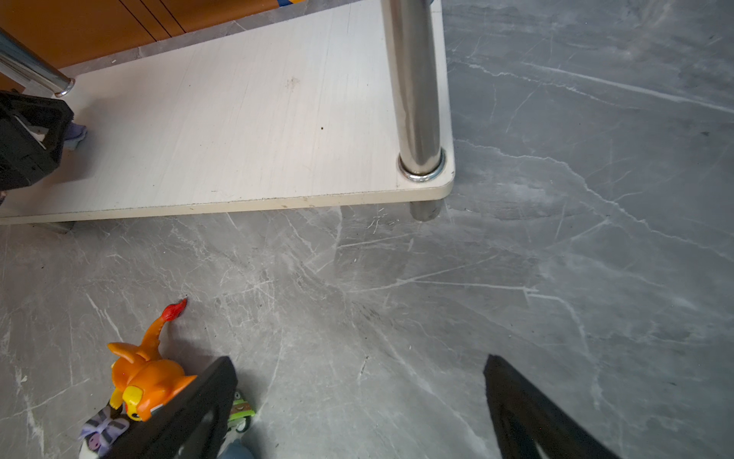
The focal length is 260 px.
In which lateral direction, left or right, does the green car at (x=240, y=413) sit relative to the gripper?
Answer: left
In which lateral direction, left or right, does the orange dragon at (x=146, y=373) sit relative to the gripper?
Answer: left
How far is the green car at (x=240, y=413) in front of your fingers, counting only the gripper's forward direction?
Answer: 1.9 inches
In the direction the gripper is pointing, how far off is the orange dragon at (x=146, y=373)?
Answer: 2.5 inches
